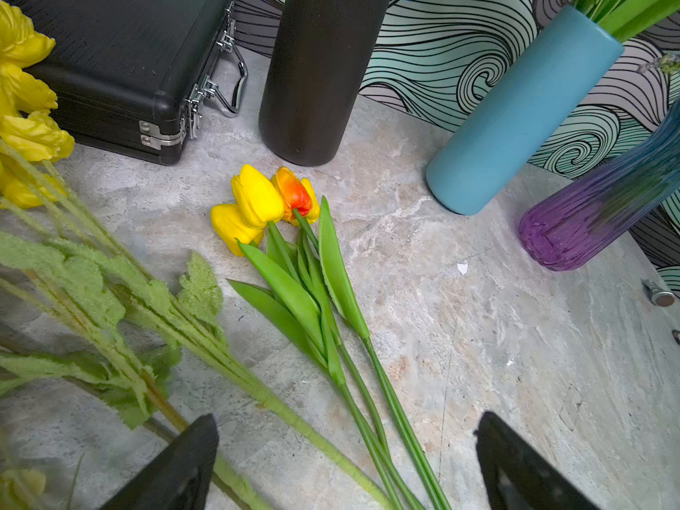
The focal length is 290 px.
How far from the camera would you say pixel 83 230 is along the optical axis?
201 millimetres

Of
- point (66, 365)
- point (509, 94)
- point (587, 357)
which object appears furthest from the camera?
point (587, 357)

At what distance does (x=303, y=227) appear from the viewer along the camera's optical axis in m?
0.264

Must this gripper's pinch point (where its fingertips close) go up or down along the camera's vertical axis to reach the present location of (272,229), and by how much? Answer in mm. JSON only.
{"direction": "up", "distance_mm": 71}

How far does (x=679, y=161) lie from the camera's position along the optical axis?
0.305m

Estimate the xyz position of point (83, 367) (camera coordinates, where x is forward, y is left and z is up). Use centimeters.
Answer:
(16.1, 14.2, -5.8)

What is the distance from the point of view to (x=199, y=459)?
0.082m

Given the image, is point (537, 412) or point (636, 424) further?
point (636, 424)

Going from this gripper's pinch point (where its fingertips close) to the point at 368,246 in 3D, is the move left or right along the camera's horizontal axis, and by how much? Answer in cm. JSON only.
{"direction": "right", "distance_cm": 3.0}

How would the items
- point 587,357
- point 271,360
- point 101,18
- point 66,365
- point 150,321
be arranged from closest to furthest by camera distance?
point 66,365, point 150,321, point 271,360, point 101,18, point 587,357

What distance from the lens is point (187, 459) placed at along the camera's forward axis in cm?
7.7

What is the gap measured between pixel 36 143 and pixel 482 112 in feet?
1.331

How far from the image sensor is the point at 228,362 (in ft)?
0.644

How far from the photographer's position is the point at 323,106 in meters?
0.296

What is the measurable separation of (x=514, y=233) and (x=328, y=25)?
0.390 metres

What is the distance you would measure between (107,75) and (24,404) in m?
0.222

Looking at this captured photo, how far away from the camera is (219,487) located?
0.562 feet

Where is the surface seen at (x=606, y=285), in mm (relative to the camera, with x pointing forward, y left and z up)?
(479, -459, -50)

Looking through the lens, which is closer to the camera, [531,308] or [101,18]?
[101,18]

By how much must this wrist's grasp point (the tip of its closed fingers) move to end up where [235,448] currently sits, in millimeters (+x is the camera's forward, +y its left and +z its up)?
(93, 71, -66)

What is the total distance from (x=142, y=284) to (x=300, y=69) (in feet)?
0.718

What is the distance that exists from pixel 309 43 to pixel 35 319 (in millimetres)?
279

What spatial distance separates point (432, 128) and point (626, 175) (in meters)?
0.296

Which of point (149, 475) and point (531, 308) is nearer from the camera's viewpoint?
point (149, 475)

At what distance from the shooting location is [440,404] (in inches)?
10.03

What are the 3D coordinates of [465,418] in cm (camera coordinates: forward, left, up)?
(25.6, -11.5, -14.0)

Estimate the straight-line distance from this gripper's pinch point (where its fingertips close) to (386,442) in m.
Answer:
0.153
